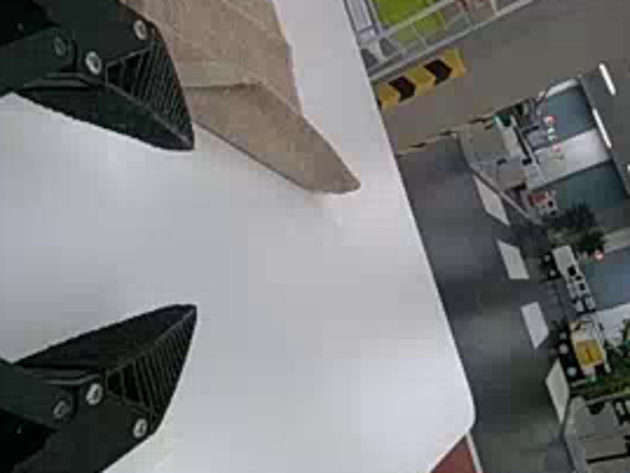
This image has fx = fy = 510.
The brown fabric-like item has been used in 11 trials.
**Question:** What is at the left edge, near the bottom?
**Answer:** A black gripper finger

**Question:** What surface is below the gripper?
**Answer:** It is a smooth white tabletop with a rounded corner.

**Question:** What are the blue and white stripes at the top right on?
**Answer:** The stripes are yellow and black, on a barrier-like strip

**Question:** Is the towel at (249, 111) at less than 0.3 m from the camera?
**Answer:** no

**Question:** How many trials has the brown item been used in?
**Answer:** 11 trials

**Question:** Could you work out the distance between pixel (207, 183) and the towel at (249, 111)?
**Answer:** 0.08 m

